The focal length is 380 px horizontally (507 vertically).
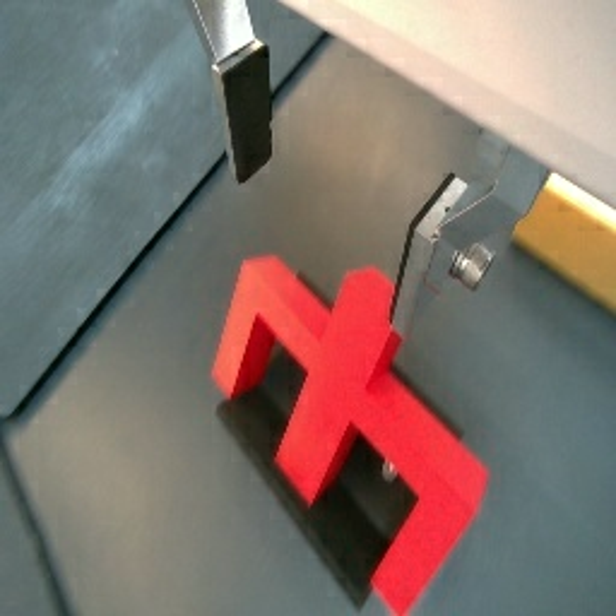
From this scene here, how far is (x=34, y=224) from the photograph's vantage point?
0.983 feet

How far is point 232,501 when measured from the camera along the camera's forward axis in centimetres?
25.6

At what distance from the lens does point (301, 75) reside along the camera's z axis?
0.367m

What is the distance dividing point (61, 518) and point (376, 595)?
23.1cm

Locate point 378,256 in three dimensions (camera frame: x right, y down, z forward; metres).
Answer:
(0.060, -0.030, 0.291)

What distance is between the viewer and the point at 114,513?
271 millimetres

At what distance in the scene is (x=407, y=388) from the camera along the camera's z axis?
8.84 inches

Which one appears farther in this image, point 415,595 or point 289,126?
point 289,126

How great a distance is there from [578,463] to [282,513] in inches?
7.19

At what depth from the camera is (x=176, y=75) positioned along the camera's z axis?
0.328 metres

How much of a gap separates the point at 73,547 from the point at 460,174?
1.187 ft

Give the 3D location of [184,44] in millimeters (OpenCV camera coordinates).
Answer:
(-103, -174, 328)

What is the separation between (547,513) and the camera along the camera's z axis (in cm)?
21.8

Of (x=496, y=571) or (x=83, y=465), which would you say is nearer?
(x=496, y=571)

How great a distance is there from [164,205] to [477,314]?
26.4 cm

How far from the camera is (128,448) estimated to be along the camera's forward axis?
284 millimetres

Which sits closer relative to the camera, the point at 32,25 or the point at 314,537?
the point at 314,537

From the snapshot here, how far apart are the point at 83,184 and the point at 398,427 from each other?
28.8 cm

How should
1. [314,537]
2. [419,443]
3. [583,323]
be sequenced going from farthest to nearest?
1. [583,323]
2. [314,537]
3. [419,443]

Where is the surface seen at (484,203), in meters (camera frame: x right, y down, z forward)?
(0.050, -0.021, 0.101)

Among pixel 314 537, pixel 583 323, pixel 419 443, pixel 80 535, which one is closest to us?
pixel 419 443

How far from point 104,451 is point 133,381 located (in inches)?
1.74

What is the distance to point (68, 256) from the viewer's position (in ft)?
1.014
